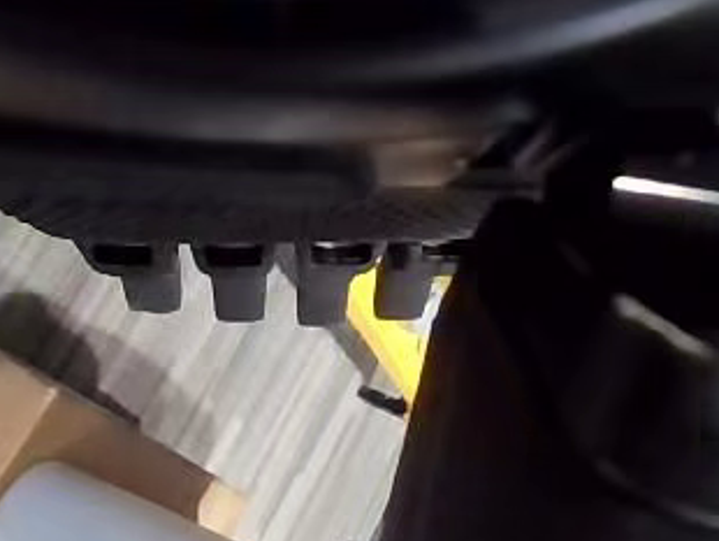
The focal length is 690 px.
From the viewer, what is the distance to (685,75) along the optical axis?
54mm

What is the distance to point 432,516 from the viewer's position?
6.1 centimetres

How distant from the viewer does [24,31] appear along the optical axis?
0.156 ft

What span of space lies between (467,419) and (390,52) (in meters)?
0.029

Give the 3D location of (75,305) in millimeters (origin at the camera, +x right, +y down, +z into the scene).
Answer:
(-387, 47, 915)

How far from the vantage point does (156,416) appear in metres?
1.121

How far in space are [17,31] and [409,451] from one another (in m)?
0.049

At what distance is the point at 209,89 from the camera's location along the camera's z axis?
52mm

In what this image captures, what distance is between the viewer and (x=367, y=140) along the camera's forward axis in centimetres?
5.7

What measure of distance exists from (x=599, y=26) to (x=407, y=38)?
0.041 feet

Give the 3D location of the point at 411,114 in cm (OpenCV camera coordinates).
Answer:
(0.4, -1.1, 5.5)

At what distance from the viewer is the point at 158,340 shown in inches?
42.25

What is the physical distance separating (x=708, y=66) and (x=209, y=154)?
0.037 m

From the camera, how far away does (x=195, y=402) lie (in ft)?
3.951

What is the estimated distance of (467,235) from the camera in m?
0.088

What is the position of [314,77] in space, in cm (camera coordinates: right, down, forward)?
(-0.3, -1.3, 5.2)
